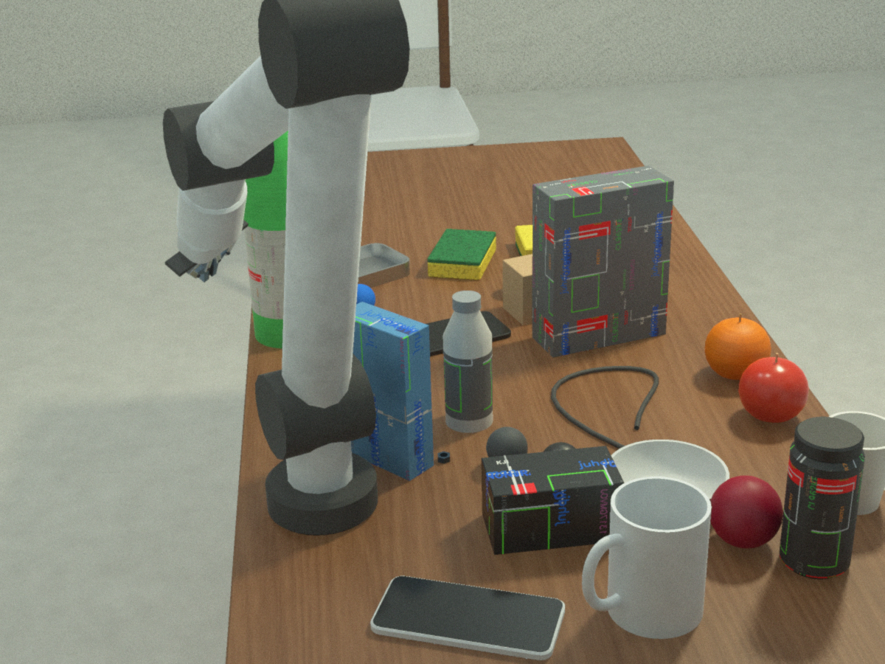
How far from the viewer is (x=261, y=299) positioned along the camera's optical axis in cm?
157.7

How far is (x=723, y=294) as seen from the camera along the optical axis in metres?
1.702

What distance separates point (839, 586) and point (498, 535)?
30.5 centimetres

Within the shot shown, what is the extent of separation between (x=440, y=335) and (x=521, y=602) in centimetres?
53.0

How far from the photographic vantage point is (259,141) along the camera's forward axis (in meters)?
1.173

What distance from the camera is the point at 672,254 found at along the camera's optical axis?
5.989ft

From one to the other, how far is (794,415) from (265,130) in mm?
641

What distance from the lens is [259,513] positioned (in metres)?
1.277

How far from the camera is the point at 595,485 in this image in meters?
1.186

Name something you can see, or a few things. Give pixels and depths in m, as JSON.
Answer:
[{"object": "mug", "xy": [653, 558], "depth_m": 1.058}]

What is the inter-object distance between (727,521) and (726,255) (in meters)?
2.355

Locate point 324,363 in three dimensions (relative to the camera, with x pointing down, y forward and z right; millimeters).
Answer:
(28, 1158, -105)

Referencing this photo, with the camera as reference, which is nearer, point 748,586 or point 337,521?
point 748,586

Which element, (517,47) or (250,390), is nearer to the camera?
(250,390)

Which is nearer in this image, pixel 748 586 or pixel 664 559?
pixel 664 559

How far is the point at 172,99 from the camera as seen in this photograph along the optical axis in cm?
473.2

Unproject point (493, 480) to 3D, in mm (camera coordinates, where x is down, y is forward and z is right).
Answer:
(137, 1198, 47)

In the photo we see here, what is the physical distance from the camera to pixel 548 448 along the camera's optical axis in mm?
1296
